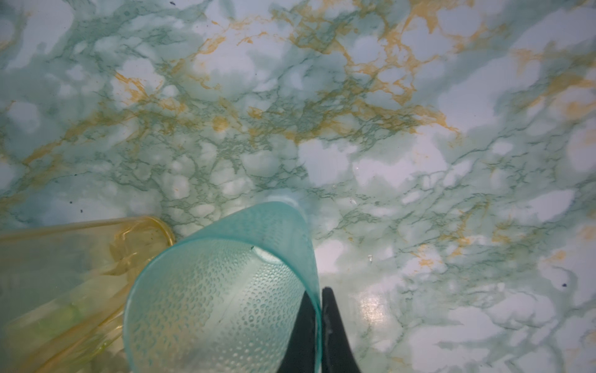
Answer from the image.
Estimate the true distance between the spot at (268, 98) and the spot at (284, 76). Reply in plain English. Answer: The straight-line distance between the spot at (268, 98) and the spot at (284, 76) is 2.3 cm.
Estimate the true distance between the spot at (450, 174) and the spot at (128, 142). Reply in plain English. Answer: The straight-line distance between the spot at (450, 174) and the spot at (128, 142) is 30.5 cm.
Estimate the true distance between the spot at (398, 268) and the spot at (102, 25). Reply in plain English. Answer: The straight-line distance between the spot at (398, 268) and the spot at (102, 25) is 34.9 cm.
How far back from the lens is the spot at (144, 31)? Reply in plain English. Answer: The photo places the spot at (144, 31) at a depth of 19.3 cm.
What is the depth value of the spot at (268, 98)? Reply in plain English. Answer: The camera is separated from the spot at (268, 98) by 19.3 cm.
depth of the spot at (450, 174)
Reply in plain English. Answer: Looking through the camera, the spot at (450, 174) is about 19.2 cm away.
